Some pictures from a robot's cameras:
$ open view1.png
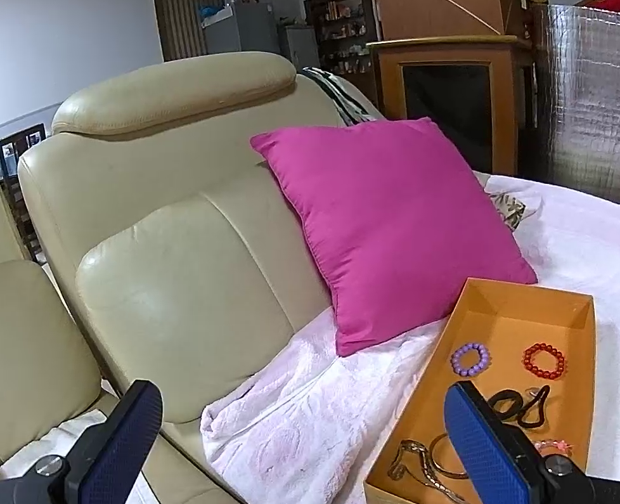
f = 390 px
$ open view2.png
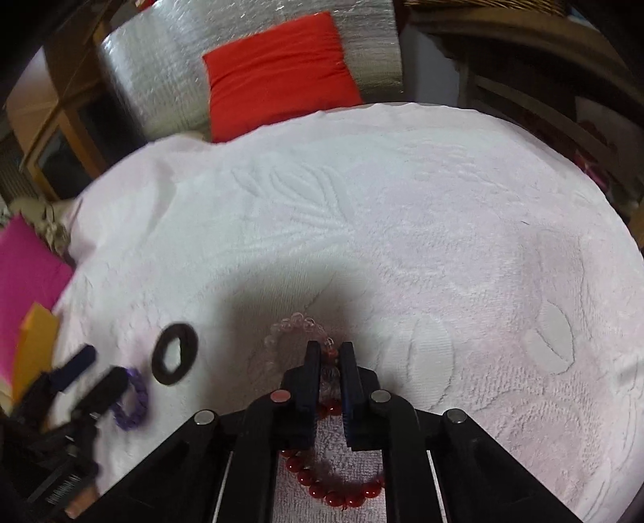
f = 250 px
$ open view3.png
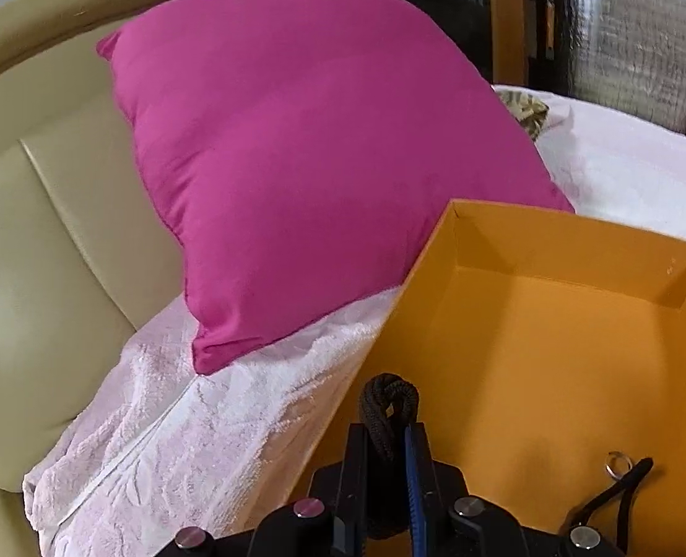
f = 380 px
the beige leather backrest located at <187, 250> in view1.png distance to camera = 21.1 in
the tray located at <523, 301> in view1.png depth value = 20.1 in
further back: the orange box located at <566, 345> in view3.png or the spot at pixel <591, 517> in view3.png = the orange box located at <566, 345> in view3.png
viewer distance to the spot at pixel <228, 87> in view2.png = 18.7 in
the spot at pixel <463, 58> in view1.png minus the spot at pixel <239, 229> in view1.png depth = 13.1 in
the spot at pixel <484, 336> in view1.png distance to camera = 20.0 in
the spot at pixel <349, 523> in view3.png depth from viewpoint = 2.7 in
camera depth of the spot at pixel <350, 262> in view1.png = 20.9 in
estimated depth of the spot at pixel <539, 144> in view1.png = 41.7 in
